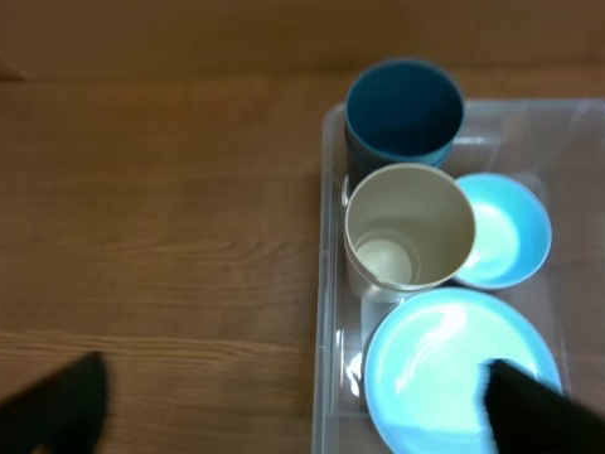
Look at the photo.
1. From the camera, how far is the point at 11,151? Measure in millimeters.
588 millimeters
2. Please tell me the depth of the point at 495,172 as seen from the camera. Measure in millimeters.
480 millimeters
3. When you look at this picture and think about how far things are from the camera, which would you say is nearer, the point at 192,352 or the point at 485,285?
The point at 485,285
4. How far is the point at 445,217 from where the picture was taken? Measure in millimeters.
323 millimeters
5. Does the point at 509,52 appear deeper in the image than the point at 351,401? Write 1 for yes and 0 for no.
1
